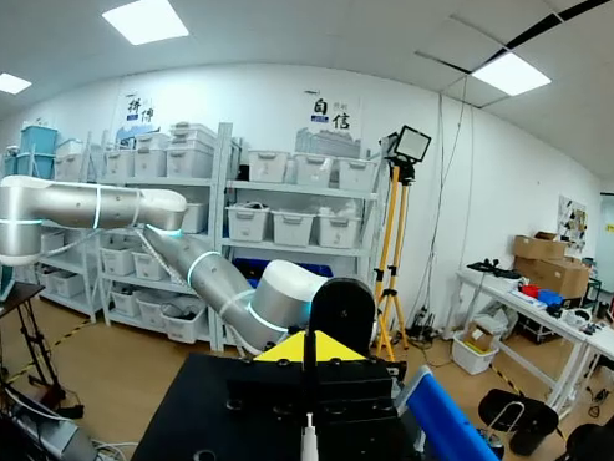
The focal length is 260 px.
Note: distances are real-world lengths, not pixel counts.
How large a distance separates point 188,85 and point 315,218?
6.264 feet

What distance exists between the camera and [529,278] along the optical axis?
2256 millimetres

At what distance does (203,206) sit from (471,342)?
250.9 cm

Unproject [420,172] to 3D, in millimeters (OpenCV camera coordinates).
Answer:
(1126, -585, 2408)

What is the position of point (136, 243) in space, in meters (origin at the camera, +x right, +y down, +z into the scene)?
(-1.706, 0.117, 2.226)

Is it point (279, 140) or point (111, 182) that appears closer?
point (111, 182)

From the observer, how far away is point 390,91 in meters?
2.302

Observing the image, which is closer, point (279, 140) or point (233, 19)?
point (233, 19)

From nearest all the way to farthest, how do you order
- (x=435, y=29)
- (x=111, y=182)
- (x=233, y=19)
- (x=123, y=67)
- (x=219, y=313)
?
(x=219, y=313) < (x=435, y=29) < (x=233, y=19) < (x=111, y=182) < (x=123, y=67)

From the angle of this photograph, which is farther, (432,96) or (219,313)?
(432,96)

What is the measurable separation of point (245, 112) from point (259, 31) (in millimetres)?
800

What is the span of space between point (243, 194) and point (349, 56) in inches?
62.47

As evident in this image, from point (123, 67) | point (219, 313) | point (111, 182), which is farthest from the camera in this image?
point (123, 67)

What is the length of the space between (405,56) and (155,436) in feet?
8.897

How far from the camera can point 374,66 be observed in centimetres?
209.3

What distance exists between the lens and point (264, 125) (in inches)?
89.60

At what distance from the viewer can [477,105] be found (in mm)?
2327

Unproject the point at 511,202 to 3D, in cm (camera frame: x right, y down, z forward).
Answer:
(253.2, -37.3, 252.9)

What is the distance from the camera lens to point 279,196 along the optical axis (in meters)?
2.229

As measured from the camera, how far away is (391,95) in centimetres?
230.6

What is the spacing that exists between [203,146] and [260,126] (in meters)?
0.629

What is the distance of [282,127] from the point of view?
7.507 ft

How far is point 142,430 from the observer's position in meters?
0.926
